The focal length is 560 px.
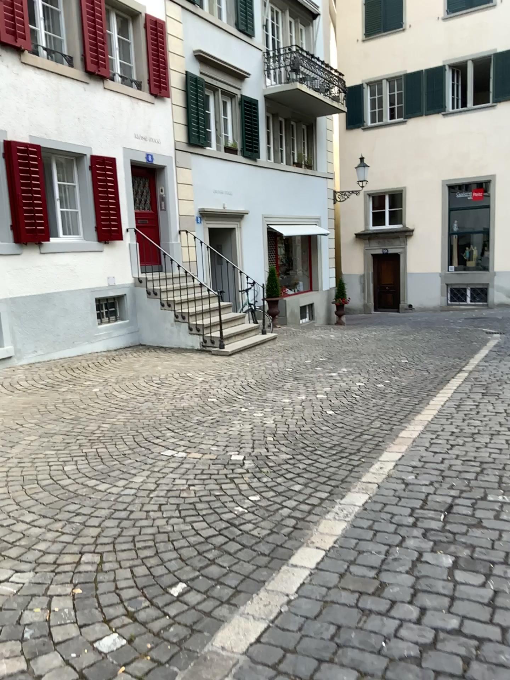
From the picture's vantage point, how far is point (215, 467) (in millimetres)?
3967

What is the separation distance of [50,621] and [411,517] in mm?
1866

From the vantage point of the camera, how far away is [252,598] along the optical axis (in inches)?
93.3

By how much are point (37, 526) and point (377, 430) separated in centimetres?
278

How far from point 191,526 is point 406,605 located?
1.25 metres

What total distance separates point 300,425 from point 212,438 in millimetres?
815

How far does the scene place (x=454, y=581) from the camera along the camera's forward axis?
2422mm

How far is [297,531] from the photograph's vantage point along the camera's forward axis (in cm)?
298

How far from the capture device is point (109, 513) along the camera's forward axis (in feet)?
10.6

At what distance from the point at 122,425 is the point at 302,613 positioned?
3.06 meters

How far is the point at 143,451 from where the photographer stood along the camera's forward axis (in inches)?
169

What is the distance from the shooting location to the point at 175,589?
2.43 metres

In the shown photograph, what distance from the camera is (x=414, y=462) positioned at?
395 centimetres

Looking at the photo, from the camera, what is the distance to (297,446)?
173 inches

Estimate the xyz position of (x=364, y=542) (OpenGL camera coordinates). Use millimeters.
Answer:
(539, -1019, -2822)

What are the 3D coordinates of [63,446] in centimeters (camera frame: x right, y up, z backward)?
(-149, -84, -438)

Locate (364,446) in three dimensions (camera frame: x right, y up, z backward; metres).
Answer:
(0.83, -0.83, -4.35)
